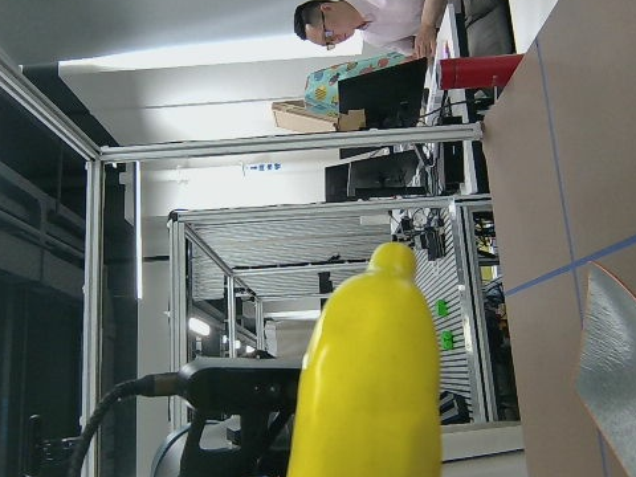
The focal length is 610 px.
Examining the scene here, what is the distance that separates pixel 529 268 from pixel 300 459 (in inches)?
44.35

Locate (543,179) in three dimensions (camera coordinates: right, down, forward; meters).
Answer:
(0.394, -0.103, 1.074)

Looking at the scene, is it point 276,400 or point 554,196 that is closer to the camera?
point 276,400

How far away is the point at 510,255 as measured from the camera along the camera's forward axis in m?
1.30

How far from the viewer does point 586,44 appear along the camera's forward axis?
0.87 m

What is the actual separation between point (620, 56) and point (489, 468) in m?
1.29

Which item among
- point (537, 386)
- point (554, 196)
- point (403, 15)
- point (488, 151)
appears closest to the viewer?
point (554, 196)

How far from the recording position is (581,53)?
0.89 meters

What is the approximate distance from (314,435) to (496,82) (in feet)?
4.15

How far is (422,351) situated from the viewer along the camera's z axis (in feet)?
0.47

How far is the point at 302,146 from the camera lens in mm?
1441

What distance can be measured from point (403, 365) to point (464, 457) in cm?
176.5

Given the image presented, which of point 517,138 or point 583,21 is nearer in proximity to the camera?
point 583,21

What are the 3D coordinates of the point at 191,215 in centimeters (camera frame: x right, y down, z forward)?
(-45.8, -8.4, 220.2)

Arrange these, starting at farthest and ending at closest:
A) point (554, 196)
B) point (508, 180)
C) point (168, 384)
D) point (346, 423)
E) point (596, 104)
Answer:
point (508, 180) → point (554, 196) → point (596, 104) → point (168, 384) → point (346, 423)

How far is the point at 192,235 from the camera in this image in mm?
2325

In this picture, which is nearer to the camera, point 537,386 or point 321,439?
point 321,439

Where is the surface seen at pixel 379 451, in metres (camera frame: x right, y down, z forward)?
(0.013, 0.046, 0.133)

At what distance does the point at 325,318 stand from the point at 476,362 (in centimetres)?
184.3

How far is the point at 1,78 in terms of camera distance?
1011mm

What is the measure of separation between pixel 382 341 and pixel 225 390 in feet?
0.52

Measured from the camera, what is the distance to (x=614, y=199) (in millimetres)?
826

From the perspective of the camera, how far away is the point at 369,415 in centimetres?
13.5
